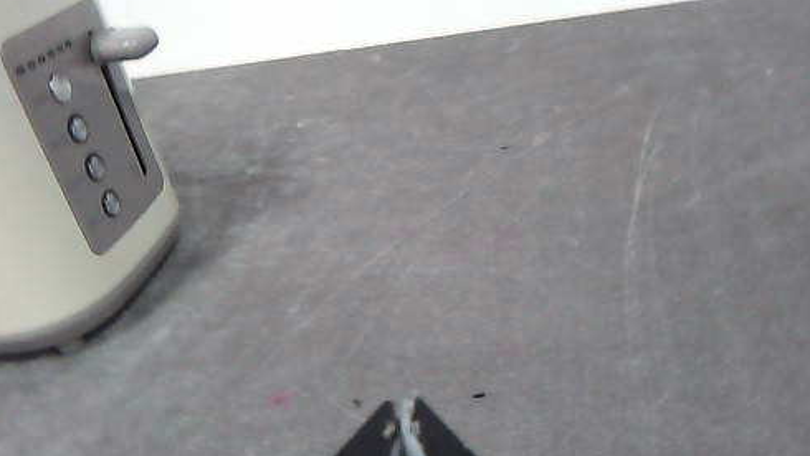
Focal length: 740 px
- Ranked by vertical place in the image, with rank 1 nearest the top edge, which of the lever or the toaster has the higher-numbered rank?
= the toaster
- Of the right or left border of the picture, which does the lever sit nearer to?
= left
- For a loop over y counting down from height-1 in top-left-origin pixel coordinates, which is reached first, the toaster or the lever?
= the toaster
- From the wrist camera's view, on which side of the gripper, right or left, could another object sit while sharing the lever's side?
= left
